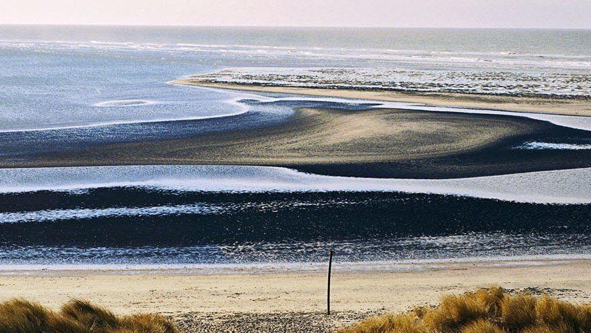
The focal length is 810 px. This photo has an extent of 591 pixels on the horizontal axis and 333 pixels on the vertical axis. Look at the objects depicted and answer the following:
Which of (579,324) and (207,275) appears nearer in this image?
(579,324)

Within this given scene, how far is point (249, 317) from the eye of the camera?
781 inches

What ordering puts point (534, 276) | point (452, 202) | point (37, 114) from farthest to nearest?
1. point (37, 114)
2. point (452, 202)
3. point (534, 276)

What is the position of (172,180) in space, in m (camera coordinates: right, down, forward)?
(-5.64, 0.64, 36.89)

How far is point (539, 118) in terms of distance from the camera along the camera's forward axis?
59258 mm

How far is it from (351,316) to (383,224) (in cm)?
1067

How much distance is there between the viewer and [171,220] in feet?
98.5

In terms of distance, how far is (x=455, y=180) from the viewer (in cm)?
3753

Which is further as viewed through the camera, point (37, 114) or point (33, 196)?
point (37, 114)

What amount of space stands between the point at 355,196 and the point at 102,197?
10564mm

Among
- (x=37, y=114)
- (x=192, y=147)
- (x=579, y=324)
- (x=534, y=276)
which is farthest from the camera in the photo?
(x=37, y=114)

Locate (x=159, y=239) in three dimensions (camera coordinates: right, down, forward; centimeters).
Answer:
(-474, 254, 2784)

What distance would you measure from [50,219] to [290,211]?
9125 mm

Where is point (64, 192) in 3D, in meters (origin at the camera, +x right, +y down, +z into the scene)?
(-9.89, 1.10, 34.26)

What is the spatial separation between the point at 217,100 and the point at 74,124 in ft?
57.9

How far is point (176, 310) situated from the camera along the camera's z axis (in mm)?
20443

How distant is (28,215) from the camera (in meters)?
30.4

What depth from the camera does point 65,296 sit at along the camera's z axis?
2126 cm

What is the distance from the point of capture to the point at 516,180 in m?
37.9

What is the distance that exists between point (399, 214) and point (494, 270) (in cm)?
699

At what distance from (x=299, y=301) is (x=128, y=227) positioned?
32.4ft

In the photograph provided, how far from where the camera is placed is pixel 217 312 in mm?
20470

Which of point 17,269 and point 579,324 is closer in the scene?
point 579,324
